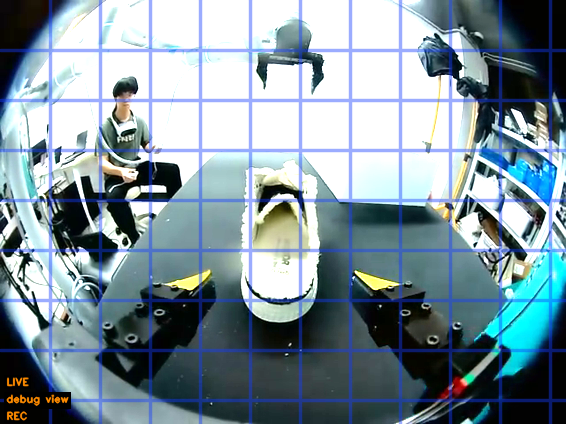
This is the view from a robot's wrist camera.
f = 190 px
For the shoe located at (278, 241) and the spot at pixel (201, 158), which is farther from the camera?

the spot at pixel (201, 158)

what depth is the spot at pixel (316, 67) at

29.2 centimetres

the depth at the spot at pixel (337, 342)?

13.7 centimetres

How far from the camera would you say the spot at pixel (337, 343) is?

13.6 centimetres

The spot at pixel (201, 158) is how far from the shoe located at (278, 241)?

160.6 centimetres

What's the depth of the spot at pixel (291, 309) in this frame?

14.9 centimetres

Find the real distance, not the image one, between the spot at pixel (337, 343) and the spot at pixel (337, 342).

0.2 centimetres

